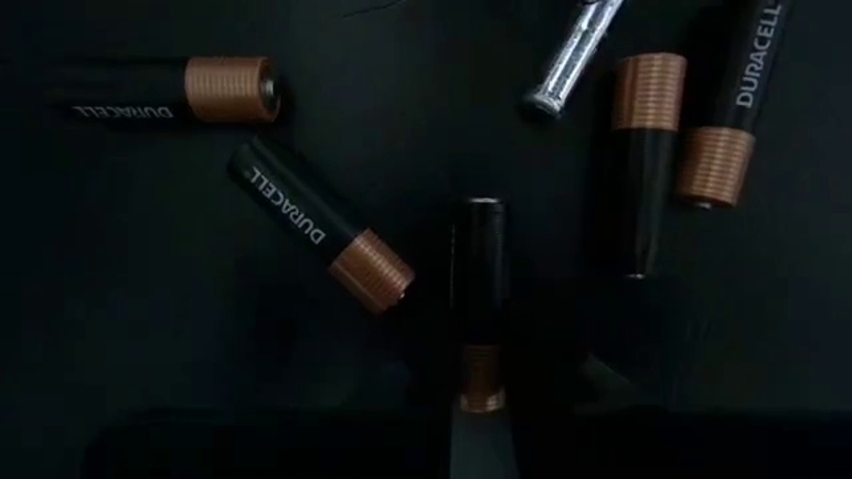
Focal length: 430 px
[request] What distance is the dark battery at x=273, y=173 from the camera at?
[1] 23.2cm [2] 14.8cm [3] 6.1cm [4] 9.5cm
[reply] 4
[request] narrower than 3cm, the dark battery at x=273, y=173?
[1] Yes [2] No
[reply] 1
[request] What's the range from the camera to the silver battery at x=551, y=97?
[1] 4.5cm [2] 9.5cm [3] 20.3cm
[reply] 2
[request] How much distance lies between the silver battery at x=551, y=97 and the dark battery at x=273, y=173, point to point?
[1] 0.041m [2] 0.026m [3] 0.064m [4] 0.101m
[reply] 3
